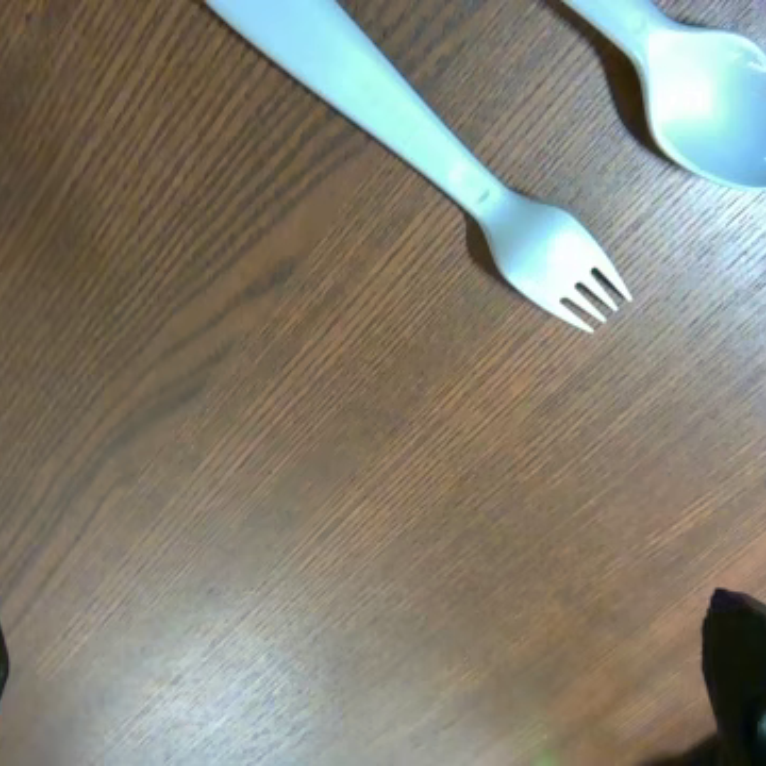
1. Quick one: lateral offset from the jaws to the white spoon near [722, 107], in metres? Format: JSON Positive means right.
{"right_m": 0.104}
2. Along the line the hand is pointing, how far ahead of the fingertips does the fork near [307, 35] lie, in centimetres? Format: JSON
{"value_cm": 12.7}
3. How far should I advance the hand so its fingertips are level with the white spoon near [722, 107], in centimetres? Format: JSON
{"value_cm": 12.9}
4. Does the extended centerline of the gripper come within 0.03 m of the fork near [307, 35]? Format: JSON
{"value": false}
